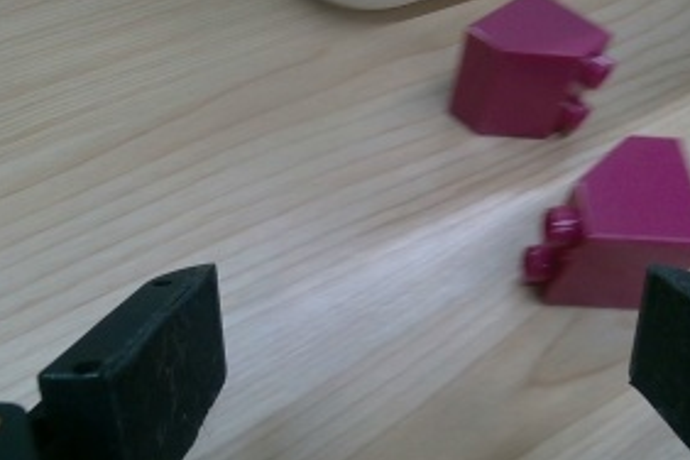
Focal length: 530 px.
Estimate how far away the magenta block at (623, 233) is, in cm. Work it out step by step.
Physical size ≈ 4.4 cm
Edge pixels: (548, 302), (689, 174)
Apparent size = √((689 − 548)² + (302 − 174)²) = 190 px
Distance from the camera = focal length × physical size / apparent size = 530 × 4.4 / 190 = 12.3 cm
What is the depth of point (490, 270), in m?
0.142
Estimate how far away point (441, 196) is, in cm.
15.4
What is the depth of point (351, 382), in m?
0.124
